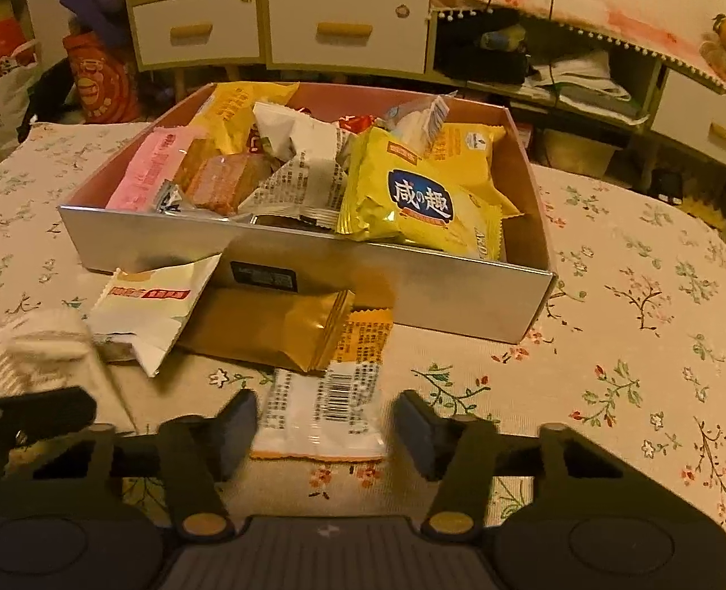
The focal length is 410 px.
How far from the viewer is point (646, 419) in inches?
6.49

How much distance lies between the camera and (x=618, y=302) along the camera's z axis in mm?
219

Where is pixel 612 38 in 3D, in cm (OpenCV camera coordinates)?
(56.7, -56.5, 67.2)

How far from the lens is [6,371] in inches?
4.63

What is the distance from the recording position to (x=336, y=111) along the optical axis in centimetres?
31.6

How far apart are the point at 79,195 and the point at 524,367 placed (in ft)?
0.833

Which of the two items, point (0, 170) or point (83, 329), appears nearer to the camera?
point (83, 329)

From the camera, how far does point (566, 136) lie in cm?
89.3

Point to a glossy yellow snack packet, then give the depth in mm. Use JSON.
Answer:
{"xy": [420, 199], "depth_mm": 169}

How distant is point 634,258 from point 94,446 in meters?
0.311

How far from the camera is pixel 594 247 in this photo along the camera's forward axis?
252 millimetres

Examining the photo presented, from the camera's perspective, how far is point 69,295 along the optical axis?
204 millimetres

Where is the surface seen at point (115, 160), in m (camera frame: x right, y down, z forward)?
(-0.154, -0.087, 0.221)

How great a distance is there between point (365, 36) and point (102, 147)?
2.289ft

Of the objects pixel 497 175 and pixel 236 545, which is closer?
pixel 236 545

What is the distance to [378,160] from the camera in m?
0.166

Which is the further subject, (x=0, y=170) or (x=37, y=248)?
(x=0, y=170)

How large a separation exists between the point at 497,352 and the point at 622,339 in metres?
0.082
